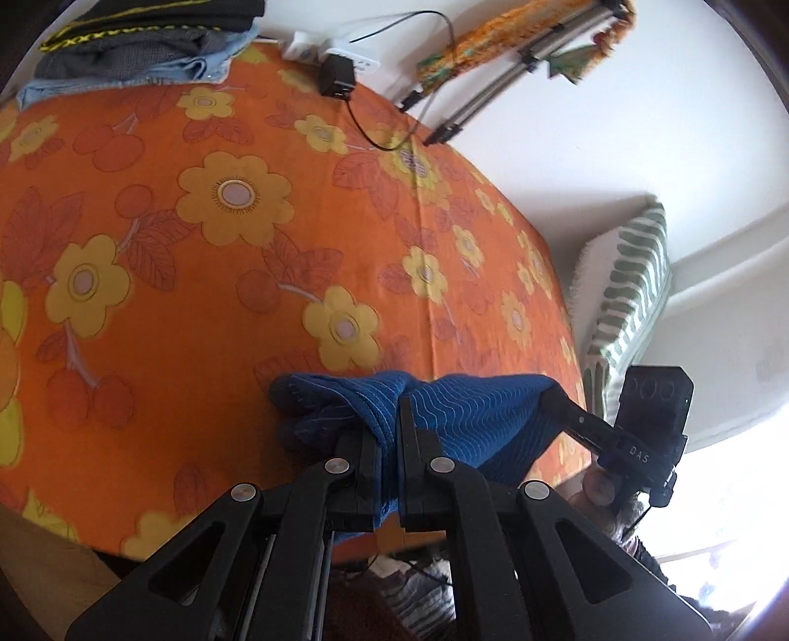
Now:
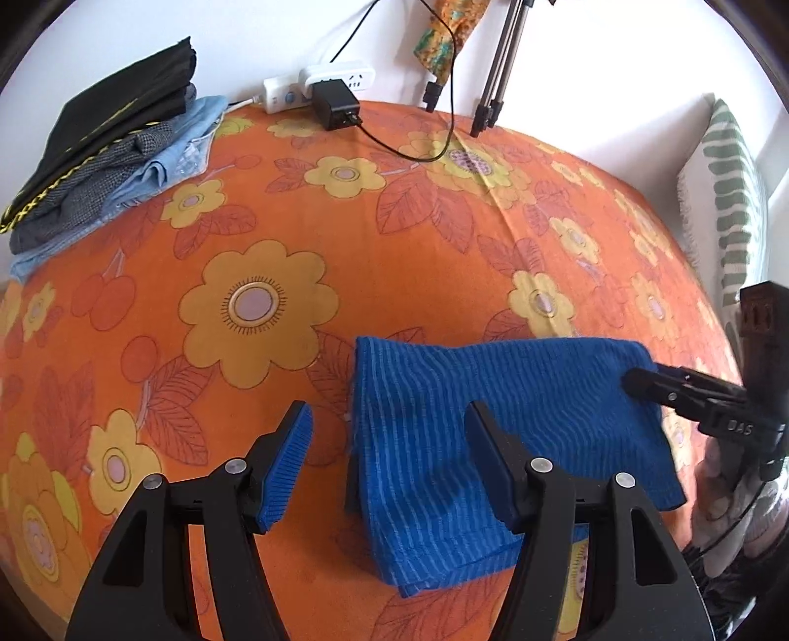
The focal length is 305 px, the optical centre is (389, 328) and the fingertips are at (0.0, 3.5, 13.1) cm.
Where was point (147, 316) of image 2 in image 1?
[149, 173]
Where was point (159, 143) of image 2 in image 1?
[213, 48]
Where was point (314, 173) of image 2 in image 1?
[302, 123]
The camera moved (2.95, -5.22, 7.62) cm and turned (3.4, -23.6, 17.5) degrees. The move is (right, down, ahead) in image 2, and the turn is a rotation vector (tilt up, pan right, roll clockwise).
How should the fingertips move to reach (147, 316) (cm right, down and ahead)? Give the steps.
Same point in image 1: (149, 173)
Lens distortion: too large to triangulate
Depth by eye: about 15.9 cm
Right of the camera: about -16.5 cm
Down from the camera: about -0.8 cm
From the fingertips = (right, down, depth) - fingertips = (-16.5, -0.8, 15.9) - (0.0, 3.5, 13.1) = (-16.5, -4.3, 2.8) cm
Would the fingertips close on that exact spot? no
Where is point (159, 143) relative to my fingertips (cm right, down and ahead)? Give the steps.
Same point in image 1: (213, 48)
Lens distortion: too large to triangulate
Depth by eye: about 15.4 cm
Right of the camera: about -18.3 cm
Down from the camera: about -14.6 cm
From the fingertips = (right, down, depth) - fingertips = (-18.3, -14.6, 15.4) - (0.0, 3.5, 13.1) = (-18.3, -18.1, 2.3) cm
Would the fingertips close on that exact spot? no
